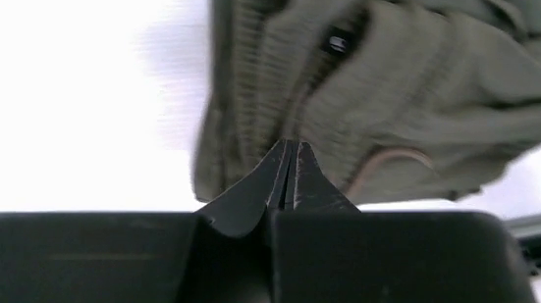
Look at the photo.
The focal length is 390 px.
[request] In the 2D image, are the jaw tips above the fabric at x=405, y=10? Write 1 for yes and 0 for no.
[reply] 0.
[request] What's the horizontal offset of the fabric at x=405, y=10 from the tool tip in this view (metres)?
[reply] It comes to 0.052 metres to the right.
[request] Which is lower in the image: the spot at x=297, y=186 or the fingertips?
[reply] In the image, the spot at x=297, y=186 appears lower than the fingertips.
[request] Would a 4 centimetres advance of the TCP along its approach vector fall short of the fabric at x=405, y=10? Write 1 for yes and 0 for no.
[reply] 1
